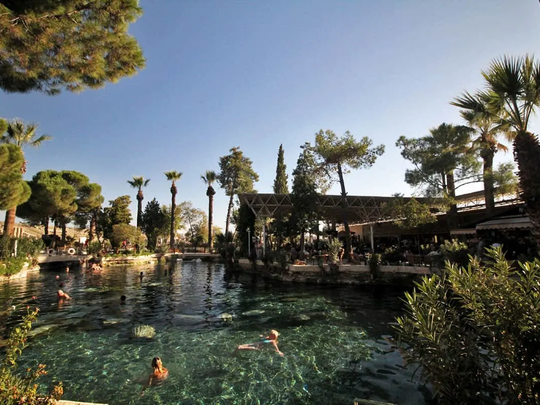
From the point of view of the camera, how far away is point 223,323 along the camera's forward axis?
9.72 meters

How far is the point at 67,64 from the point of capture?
6.52 m

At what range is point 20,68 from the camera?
6504mm

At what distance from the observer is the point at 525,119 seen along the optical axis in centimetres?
852

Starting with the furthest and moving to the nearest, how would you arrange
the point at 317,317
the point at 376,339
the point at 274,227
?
1. the point at 274,227
2. the point at 317,317
3. the point at 376,339

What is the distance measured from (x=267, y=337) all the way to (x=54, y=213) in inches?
1453

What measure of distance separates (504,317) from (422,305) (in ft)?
2.46

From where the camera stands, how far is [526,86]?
8.30 m

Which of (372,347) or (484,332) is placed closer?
(484,332)

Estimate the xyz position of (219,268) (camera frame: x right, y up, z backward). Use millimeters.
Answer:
(-5093, -6651, -28842)

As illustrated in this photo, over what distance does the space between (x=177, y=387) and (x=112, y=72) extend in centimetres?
712

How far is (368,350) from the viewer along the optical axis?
720cm

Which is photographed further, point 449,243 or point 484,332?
point 449,243

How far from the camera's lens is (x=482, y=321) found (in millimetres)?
3084

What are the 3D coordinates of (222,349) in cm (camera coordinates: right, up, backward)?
(-123, -379, -741)

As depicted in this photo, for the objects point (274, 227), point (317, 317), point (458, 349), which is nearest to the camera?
point (458, 349)

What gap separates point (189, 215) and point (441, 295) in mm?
54089

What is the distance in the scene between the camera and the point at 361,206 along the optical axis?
26.4 metres

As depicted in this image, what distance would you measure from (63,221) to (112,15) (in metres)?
40.3

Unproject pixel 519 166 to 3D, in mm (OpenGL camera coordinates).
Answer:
(7334, 1047, -8484)

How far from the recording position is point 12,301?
12663mm

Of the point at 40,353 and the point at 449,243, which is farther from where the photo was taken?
the point at 449,243

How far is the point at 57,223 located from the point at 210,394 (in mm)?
43453
